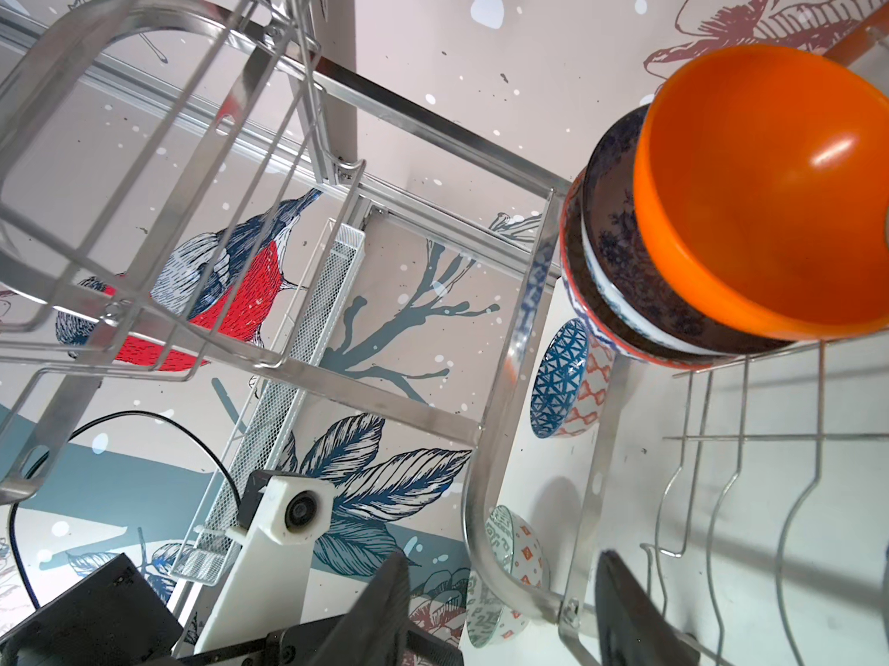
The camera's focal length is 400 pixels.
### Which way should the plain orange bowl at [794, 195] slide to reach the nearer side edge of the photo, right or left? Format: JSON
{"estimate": "right"}

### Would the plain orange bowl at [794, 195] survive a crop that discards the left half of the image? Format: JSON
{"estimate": "yes"}

